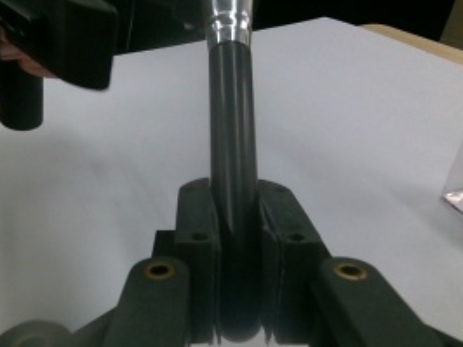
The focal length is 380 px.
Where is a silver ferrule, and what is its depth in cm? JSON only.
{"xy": [221, 21], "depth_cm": 9.5}
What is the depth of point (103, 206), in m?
0.258
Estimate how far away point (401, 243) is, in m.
0.214
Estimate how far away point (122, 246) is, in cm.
22.8
